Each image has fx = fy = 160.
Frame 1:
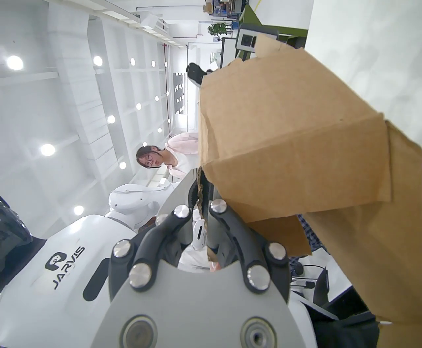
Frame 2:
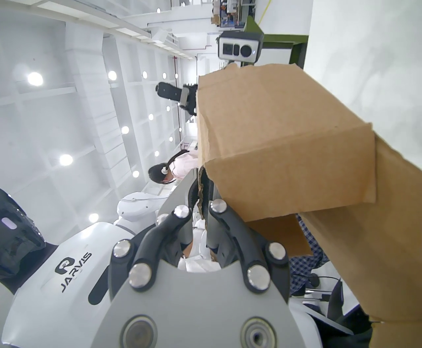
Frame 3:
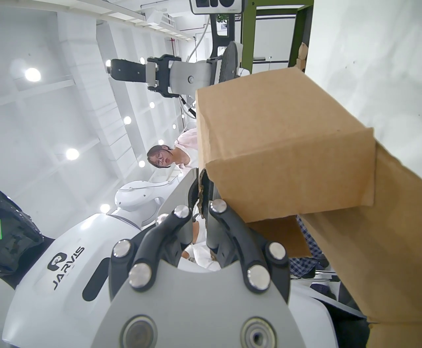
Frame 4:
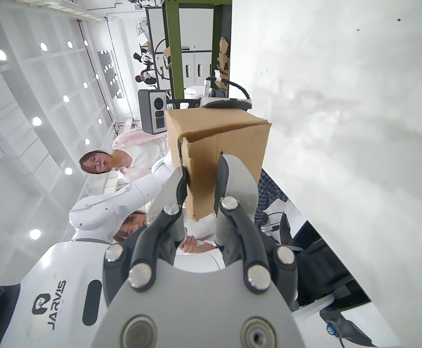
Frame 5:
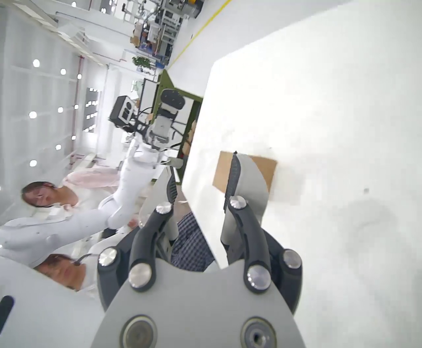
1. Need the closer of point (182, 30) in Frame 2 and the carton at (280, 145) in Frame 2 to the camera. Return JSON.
{"result": "carton at (280, 145) in Frame 2"}
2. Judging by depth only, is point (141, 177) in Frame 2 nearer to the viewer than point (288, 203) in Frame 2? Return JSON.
{"result": false}
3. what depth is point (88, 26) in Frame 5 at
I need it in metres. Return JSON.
{"result_m": 3.865}
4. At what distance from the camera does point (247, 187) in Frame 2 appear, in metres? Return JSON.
{"result_m": 0.084}
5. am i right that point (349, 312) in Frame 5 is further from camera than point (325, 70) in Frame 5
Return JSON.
{"result": false}
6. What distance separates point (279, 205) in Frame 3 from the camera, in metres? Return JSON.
{"result_m": 0.085}
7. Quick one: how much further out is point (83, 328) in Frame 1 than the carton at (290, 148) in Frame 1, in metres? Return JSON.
{"result_m": 0.136}
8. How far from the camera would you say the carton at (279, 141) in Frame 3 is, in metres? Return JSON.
{"result_m": 0.072}
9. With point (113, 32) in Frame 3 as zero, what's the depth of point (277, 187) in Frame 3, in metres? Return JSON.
{"result_m": -3.762}
